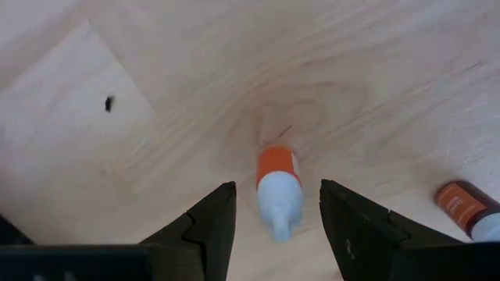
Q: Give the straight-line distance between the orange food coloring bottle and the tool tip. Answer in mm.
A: 14 mm.
